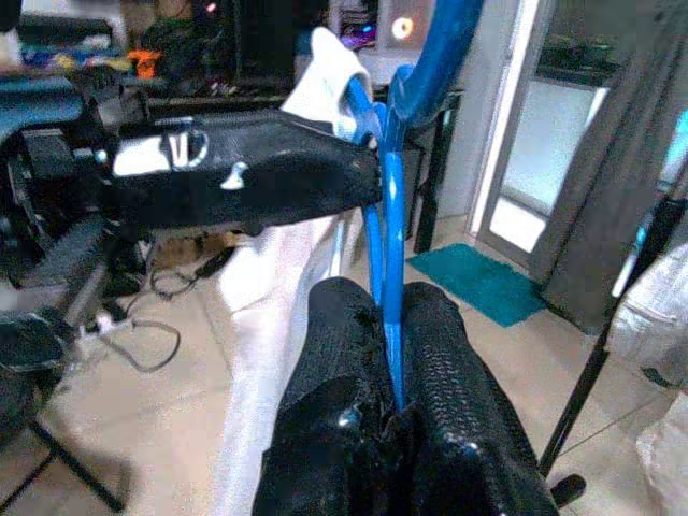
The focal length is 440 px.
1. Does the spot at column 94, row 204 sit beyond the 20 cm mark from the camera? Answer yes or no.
No.
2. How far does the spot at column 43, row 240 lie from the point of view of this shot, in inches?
~4.3 in.
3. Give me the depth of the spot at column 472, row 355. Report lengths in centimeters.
~7.2 cm.
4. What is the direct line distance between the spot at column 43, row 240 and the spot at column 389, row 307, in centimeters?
~8.9 cm.
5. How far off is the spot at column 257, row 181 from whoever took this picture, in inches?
~4.2 in.
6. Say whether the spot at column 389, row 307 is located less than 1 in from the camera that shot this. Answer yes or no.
No.
